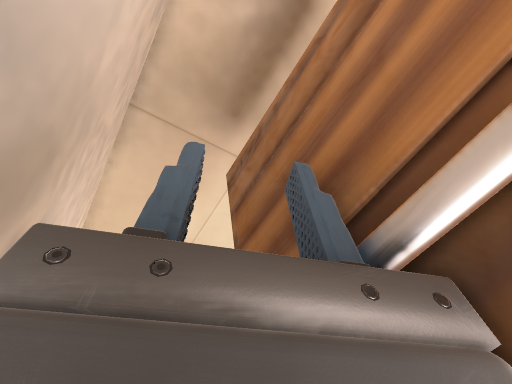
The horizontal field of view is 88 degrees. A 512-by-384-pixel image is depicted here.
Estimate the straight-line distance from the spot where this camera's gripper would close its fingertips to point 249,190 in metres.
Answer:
0.116

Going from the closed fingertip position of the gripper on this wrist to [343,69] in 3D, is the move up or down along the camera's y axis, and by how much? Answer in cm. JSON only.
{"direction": "up", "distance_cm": 8.0}

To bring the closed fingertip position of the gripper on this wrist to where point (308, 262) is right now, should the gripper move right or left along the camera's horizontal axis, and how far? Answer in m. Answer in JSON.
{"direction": "right", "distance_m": 0.019}

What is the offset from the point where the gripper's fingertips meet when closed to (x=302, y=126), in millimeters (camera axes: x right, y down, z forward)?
(44, -41, 71)

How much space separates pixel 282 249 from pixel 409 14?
16.7 centimetres

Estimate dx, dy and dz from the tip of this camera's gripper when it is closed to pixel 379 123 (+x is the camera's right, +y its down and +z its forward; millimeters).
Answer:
(74, -25, -4)

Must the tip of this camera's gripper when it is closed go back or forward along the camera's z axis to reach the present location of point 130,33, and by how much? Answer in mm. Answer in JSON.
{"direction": "forward", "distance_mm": 78}

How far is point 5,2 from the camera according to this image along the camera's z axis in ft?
0.238

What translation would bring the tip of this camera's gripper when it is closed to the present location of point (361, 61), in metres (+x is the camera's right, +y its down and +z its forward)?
(0.079, -0.078, 0.033)

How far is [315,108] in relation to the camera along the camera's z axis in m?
0.215

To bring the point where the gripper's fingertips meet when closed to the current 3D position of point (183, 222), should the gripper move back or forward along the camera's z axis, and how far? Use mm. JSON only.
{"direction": "back", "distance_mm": 60}

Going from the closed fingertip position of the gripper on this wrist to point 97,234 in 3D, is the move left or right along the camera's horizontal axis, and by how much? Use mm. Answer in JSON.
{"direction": "left", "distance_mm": 32}

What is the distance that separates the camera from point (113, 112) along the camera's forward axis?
1.046ft

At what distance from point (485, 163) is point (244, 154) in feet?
0.902

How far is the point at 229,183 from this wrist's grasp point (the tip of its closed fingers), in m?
0.194

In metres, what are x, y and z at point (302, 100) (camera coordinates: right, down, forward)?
(0.045, -0.088, 0.253)

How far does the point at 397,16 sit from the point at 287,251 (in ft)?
0.552

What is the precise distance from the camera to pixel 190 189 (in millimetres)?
106

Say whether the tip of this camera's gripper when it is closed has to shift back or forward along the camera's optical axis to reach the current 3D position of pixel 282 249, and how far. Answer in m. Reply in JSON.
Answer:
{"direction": "forward", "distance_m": 0.029}

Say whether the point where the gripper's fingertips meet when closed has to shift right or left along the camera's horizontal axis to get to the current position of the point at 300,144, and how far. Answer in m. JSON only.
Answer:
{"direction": "right", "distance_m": 0.041}
